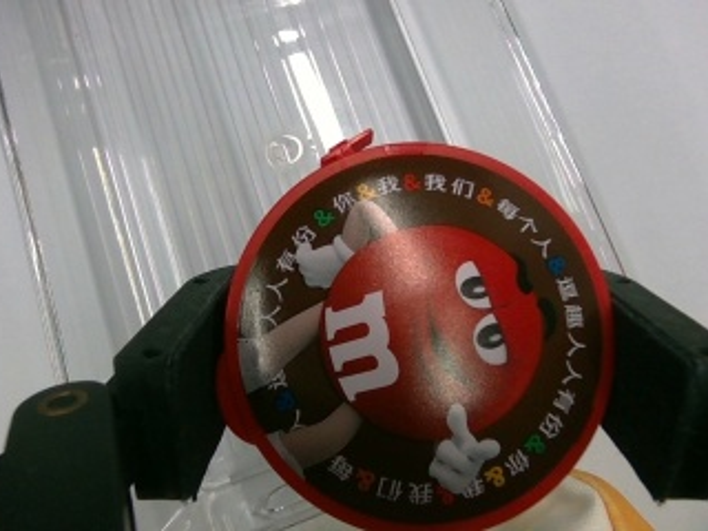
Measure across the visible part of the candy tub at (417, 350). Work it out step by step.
Actual span: about 6.7 cm
Edges: (279, 202), (559, 483)
Span in pixels = sqrt((559 - 279)^2 + (483 - 202)^2) = 397 px
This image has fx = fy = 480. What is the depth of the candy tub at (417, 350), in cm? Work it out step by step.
Depth = focal length * actual span / span in pixels = 480 * 6.7 / 397 = 8.1 cm
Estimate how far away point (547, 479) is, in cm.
8.0
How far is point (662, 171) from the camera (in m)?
0.230
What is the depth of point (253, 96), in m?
0.221
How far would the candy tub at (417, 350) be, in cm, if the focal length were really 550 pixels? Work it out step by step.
Depth = focal length * actual span / span in pixels = 550 * 6.7 / 397 = 9.3 cm
